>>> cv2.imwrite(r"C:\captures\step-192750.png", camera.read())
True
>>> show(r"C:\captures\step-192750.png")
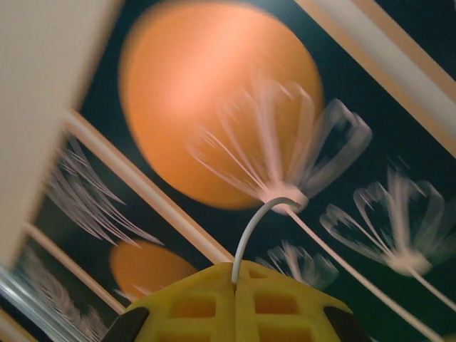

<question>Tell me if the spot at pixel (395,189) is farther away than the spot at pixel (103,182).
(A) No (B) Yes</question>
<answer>A</answer>
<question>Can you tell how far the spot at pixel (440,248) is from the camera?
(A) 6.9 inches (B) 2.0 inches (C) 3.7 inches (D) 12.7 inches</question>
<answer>D</answer>
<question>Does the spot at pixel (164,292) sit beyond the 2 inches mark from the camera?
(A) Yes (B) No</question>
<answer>A</answer>
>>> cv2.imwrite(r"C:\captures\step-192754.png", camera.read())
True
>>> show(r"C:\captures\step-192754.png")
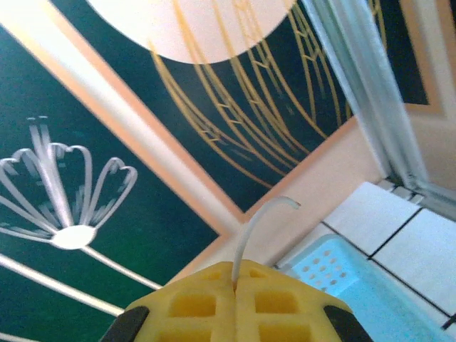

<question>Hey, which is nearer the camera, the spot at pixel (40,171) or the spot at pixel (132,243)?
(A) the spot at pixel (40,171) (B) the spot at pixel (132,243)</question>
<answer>A</answer>
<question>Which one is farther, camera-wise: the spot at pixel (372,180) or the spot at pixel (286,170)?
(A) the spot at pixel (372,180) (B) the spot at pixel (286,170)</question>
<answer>A</answer>
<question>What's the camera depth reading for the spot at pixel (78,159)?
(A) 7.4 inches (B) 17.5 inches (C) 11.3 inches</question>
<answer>C</answer>
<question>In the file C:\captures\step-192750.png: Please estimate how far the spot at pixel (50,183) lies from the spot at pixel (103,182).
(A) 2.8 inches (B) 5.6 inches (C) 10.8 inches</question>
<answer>B</answer>
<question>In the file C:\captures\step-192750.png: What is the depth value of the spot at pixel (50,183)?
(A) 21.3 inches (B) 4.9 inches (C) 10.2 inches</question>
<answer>A</answer>
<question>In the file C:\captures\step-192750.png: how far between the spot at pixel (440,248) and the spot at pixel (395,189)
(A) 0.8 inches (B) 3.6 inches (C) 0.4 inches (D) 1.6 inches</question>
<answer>B</answer>
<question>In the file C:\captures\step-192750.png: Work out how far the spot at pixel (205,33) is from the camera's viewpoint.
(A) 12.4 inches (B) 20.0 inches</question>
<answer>A</answer>
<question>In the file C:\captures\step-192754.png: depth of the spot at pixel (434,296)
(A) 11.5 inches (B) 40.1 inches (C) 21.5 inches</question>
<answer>A</answer>
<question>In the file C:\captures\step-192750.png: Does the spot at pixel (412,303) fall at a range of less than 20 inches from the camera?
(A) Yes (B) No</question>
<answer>A</answer>
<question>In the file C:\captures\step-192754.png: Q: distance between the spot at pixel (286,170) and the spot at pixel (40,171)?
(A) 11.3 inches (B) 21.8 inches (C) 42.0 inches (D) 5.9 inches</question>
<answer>A</answer>
